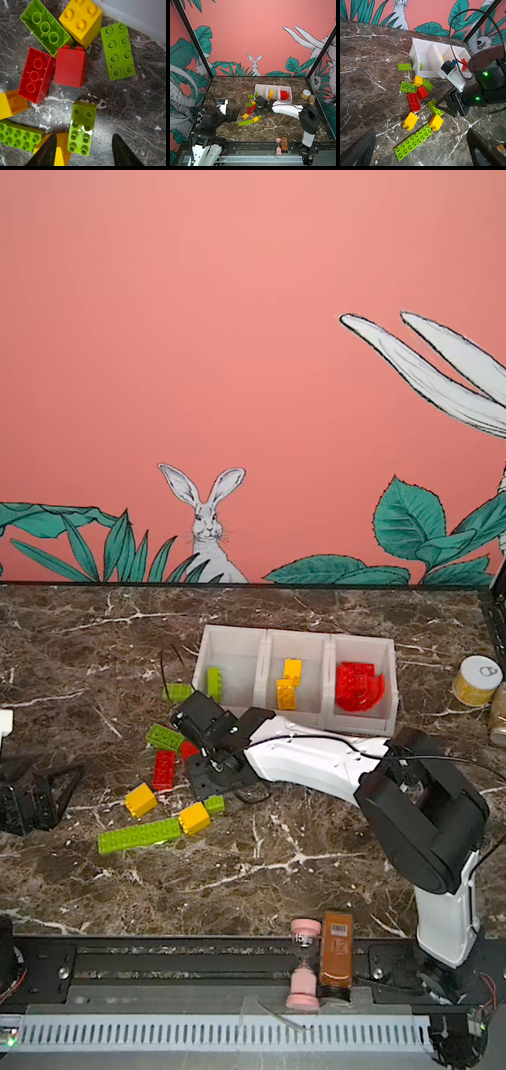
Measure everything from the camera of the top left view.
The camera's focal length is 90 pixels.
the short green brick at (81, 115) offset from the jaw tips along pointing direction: 3.1 cm
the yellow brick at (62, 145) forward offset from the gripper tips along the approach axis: 1.5 cm
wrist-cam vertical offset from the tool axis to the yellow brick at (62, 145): 3.2 cm down
